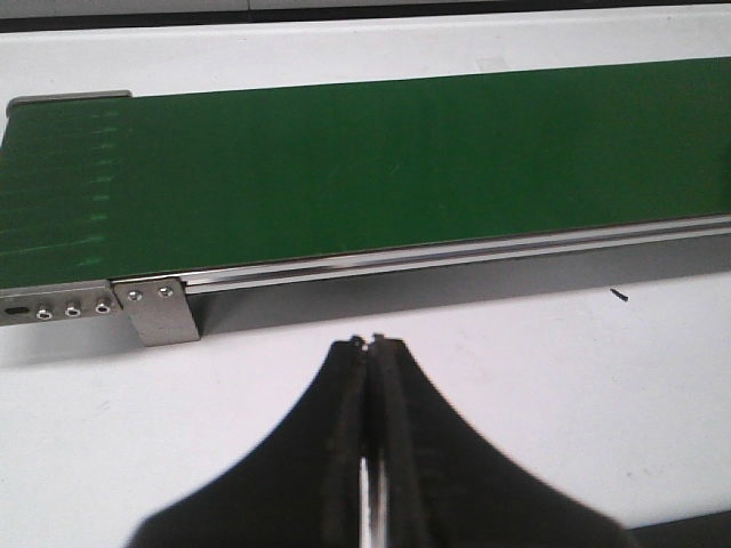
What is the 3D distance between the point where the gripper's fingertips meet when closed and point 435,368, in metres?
0.251

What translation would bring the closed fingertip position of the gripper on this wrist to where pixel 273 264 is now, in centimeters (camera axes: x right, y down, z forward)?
(-5.1, -2.6, 19.6)

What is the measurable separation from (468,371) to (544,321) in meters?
0.068

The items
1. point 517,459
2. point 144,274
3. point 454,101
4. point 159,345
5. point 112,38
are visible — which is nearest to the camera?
point 144,274

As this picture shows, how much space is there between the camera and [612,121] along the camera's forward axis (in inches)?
15.70

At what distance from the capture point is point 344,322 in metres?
0.375

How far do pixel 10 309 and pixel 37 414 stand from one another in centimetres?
7.0

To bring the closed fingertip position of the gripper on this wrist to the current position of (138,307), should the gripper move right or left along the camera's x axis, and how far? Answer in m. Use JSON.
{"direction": "left", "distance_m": 0.127}

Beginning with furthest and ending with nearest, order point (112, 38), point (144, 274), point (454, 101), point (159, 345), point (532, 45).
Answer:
point (532, 45) → point (112, 38) → point (454, 101) → point (159, 345) → point (144, 274)

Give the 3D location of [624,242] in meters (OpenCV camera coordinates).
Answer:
(0.161, -0.005, 0.354)

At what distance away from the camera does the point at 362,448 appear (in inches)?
3.70

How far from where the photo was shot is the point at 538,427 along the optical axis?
34.0 centimetres

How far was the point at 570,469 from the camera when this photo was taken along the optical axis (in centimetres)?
32.6

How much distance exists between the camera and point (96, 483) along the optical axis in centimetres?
30.6

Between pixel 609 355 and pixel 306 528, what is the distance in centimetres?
36.1

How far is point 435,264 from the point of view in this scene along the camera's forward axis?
1.109ft

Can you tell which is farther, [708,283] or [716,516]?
[708,283]

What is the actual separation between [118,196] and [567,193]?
0.273 meters

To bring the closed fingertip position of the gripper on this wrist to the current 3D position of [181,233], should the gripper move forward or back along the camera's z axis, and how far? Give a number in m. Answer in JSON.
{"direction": "forward", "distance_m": 0.203}

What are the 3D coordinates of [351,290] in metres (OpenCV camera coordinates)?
(-0.011, 0.028, 0.391)

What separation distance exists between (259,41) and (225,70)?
2.11 inches

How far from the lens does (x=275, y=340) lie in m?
0.364

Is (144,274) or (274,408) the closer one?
(144,274)

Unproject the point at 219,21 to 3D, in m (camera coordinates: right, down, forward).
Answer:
(-0.147, -0.230, 0.569)

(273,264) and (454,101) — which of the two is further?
(454,101)

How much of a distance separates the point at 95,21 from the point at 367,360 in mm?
572

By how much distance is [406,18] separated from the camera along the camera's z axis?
0.592 m
